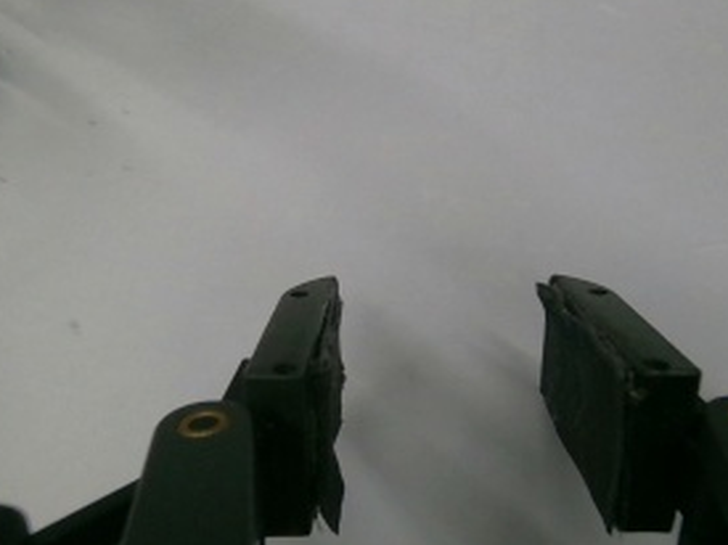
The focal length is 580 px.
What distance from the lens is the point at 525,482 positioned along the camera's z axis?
104 millimetres

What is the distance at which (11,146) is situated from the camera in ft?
0.534

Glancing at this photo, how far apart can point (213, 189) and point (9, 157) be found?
0.061 m

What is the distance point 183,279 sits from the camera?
13.5cm

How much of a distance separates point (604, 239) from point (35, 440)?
0.420 feet

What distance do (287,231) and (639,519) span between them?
0.314ft

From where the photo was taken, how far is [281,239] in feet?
0.450

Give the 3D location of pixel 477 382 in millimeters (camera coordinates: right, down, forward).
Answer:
(23, 22, 114)

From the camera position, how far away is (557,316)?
8.8cm

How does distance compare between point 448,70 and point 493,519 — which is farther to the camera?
point 448,70

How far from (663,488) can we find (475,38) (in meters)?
0.134

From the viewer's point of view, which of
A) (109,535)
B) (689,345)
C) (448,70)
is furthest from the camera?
(448,70)

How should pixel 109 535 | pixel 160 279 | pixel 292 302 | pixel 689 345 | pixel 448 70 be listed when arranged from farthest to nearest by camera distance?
pixel 448 70
pixel 160 279
pixel 689 345
pixel 292 302
pixel 109 535

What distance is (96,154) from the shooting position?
15.8 centimetres

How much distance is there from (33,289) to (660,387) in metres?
0.134

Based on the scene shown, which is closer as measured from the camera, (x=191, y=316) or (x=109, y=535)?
(x=109, y=535)

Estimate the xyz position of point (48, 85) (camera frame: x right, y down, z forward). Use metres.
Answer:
(-0.092, -0.055, 0.174)

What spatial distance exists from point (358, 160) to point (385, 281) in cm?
3.6

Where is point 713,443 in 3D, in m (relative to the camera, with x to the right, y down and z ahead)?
(0.039, 0.019, 0.061)

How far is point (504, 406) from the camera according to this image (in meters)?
0.111

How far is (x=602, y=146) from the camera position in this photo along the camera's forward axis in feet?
0.457

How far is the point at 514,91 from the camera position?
0.497ft
